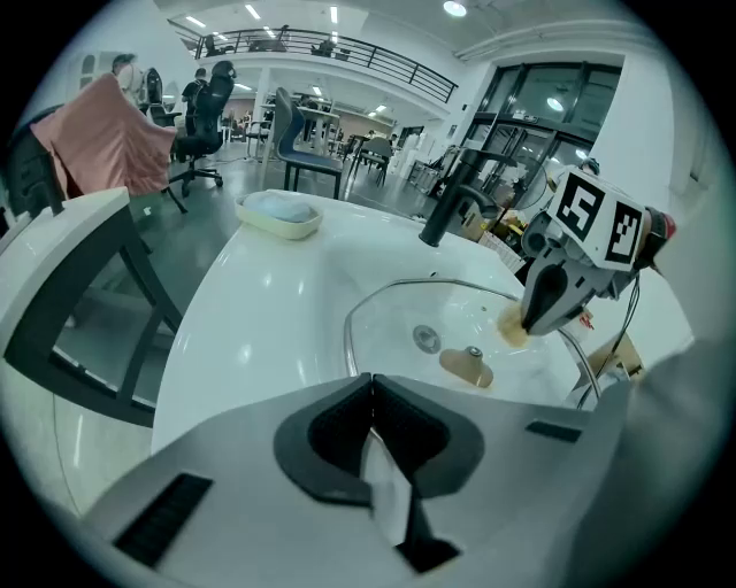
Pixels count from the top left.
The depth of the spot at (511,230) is 1.93 m.
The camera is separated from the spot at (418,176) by 3.61 m.
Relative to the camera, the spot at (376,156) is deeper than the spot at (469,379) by 2.18 m.
